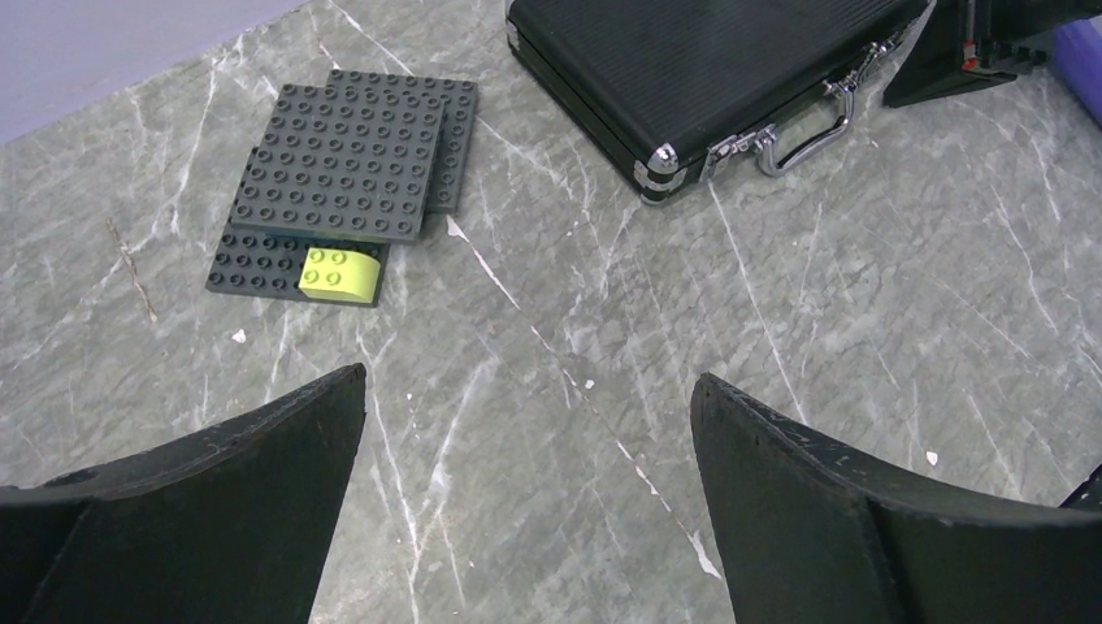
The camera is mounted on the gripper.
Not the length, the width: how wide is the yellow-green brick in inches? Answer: Roughly 1.3 in.
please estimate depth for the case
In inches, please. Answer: Roughly 16.5 in.
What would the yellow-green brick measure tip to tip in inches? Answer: Roughly 2.0 in.
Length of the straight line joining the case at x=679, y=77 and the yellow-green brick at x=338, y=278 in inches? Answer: Roughly 11.4 in.
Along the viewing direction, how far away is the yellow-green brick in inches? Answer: Roughly 15.5 in.
